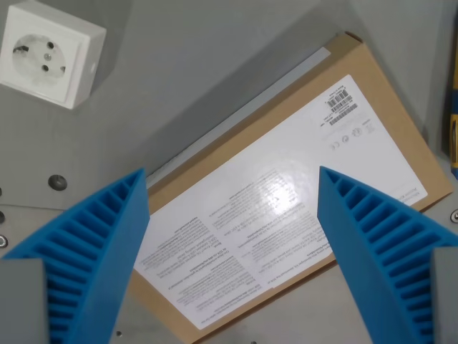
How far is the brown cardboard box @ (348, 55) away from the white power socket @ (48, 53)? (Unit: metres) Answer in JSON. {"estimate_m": 0.232}
